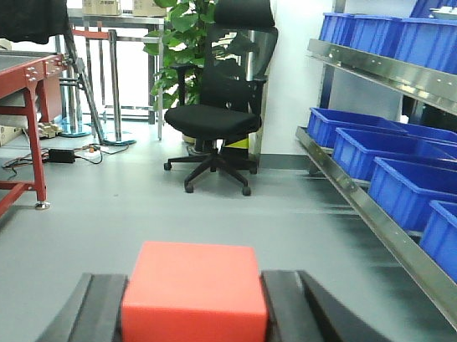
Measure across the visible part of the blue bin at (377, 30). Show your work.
Actual span ≈ 14.9 cm
Endpoints: (373, 53), (380, 16)
Apparent span = √((380 − 373)² + (53 − 16)²) = 38 px
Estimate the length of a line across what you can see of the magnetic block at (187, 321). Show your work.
Actual span ≈ 3.0 cm
Endpoints: (122, 321), (265, 321)
Apparent span = 265 − 122 = 143 px
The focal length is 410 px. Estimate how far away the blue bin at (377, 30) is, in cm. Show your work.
Depth = focal length × actual span ÷ apparent span = 410 × 14.9 ÷ 38 = 160.8 cm
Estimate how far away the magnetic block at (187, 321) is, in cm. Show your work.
Depth = focal length × actual span ÷ apparent span = 410 × 3.0 ÷ 143 = 8.6 cm
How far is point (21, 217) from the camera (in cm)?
218.3
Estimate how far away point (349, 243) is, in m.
2.040
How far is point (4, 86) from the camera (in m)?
1.751
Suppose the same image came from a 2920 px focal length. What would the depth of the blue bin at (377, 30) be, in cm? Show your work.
Depth = focal length × actual span ÷ apparent span = 2920 × 14.9 ÷ 38 = 1144.9 cm
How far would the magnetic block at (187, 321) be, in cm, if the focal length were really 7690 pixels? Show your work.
Depth = focal length × actual span ÷ apparent span = 7690 × 3.0 ÷ 143 = 161.3 cm
